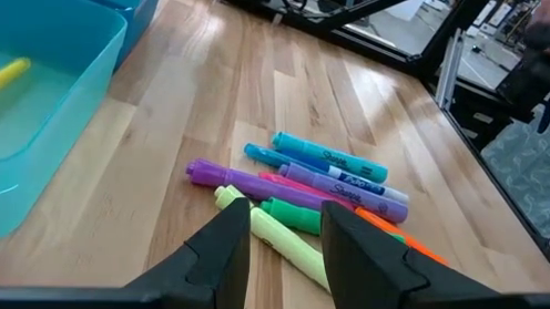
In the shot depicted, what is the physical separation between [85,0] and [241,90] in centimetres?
18.3

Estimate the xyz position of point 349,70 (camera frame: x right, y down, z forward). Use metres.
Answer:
(0.125, -0.142, 0.609)

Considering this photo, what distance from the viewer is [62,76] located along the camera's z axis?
0.294m

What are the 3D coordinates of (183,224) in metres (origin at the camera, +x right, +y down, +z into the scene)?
(-0.061, 0.047, 0.238)

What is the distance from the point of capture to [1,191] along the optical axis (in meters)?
0.159

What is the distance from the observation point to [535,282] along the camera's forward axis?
361 mm

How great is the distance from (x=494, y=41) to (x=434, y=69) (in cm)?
472.6

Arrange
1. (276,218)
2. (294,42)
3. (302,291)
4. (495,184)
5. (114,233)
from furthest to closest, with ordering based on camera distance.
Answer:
(294,42)
(495,184)
(276,218)
(302,291)
(114,233)

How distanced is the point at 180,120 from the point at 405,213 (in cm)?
21.9

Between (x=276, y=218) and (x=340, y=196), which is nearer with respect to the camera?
(x=276, y=218)

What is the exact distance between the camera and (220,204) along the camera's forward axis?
0.260 m

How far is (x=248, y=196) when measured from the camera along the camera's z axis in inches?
10.98

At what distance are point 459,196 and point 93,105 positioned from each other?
40.3 cm

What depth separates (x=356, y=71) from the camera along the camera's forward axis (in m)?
0.620

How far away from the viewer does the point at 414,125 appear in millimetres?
542

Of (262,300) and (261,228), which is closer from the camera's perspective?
(262,300)

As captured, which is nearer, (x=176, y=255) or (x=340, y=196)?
(x=176, y=255)

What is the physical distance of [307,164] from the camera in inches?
13.29

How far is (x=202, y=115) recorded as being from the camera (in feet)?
1.116

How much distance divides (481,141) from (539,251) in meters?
0.471

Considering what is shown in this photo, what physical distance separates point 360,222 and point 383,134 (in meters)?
0.404

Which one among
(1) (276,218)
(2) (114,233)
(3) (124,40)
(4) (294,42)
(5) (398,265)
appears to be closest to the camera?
(5) (398,265)

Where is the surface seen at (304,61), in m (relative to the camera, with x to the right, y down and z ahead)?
(0.044, -0.143, 0.556)
